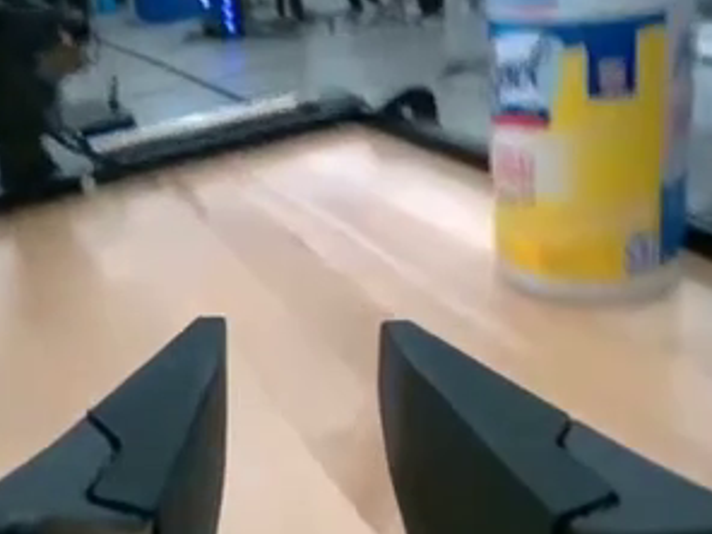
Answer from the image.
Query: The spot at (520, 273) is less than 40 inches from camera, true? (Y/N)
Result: Y
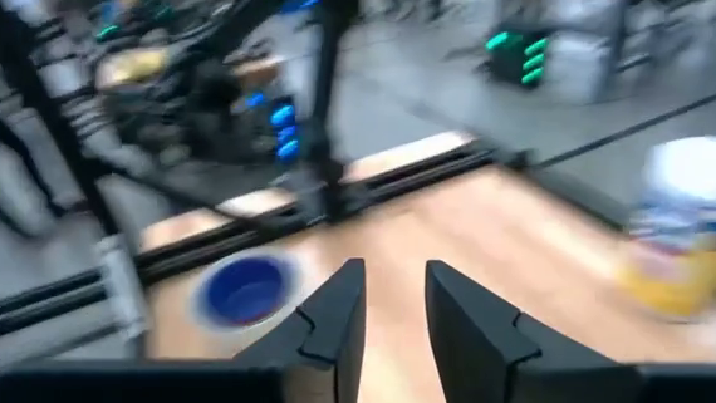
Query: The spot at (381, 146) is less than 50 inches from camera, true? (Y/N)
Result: N
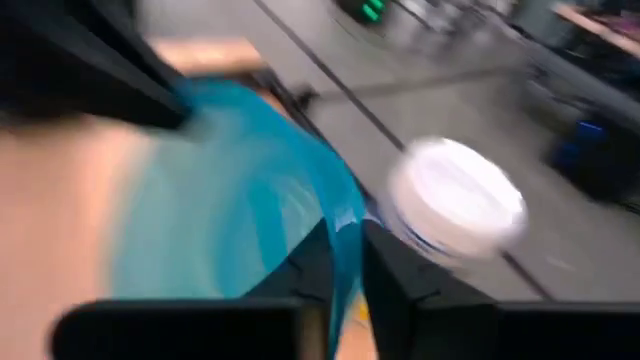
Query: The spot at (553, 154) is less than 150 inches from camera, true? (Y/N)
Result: Y
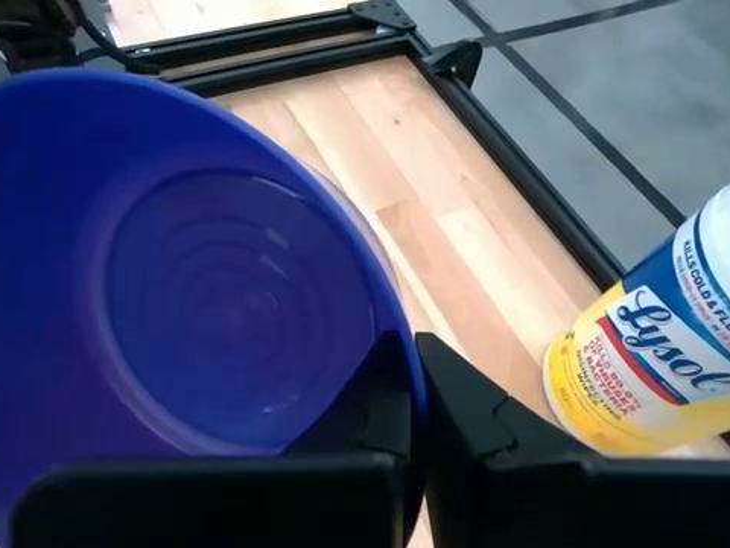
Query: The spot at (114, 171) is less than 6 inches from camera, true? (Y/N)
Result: Y
